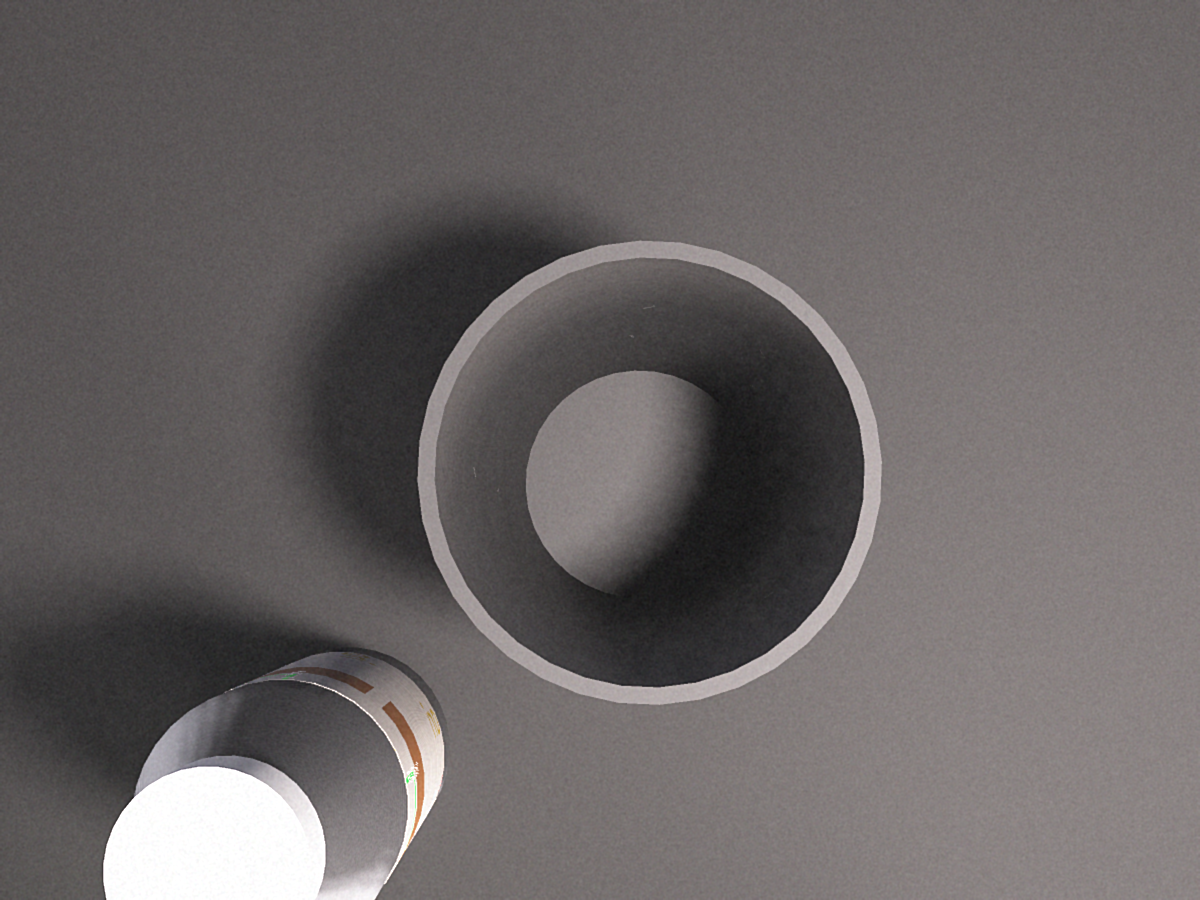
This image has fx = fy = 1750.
From the camera's point of view, is the cup located at (649, 472) more than 200 mm away? Return JSON. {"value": true}
What is the direct line distance between the cup located at (649, 472) and the bottle located at (286, 787)? Answer in mm. Roughly is fine. Return JSON. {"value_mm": 152}
Estimate the distance from the camera to pixel (372, 858). Answer in mm. Roughly is fine. Return JSON. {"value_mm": 287}
Pixel (722, 548) is it farther from camera than the bottle located at (286, 787)? Return JSON. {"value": true}
